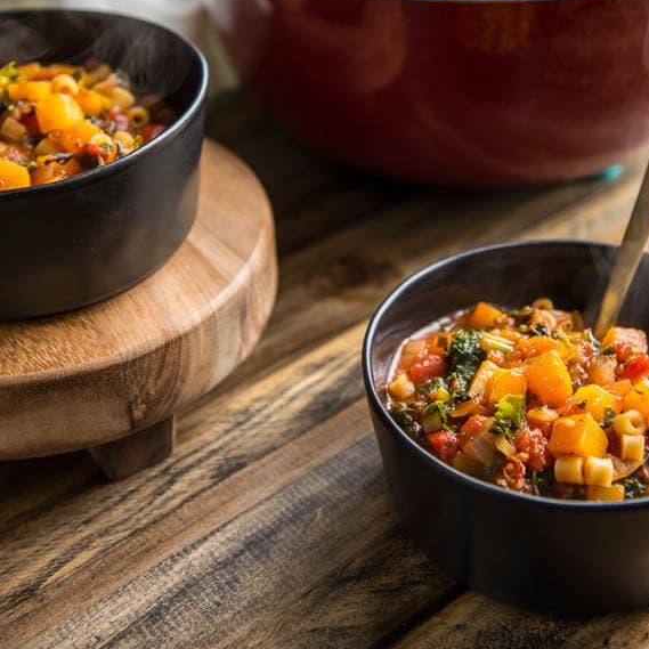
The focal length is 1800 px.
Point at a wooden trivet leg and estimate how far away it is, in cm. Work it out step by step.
Position in the image: (137, 449)
Endpoints: (99, 467), (176, 431)
Size in pixels = √((176 - 99)² + (467 - 431)²) = 85 px
Physical size ≈ 3.1 cm
Depth = focal length · physical size / size in pixels = 1800 · 3.1 / 85 = 65.6 cm
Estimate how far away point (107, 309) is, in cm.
66.6
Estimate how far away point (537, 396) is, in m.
0.610
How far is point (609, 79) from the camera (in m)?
0.728
